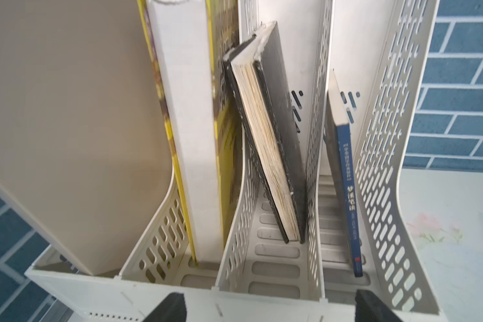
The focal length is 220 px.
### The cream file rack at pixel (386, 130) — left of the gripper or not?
No.

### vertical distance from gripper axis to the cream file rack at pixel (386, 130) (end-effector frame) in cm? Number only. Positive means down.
-1

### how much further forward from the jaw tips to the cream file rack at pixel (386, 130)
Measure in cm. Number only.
19

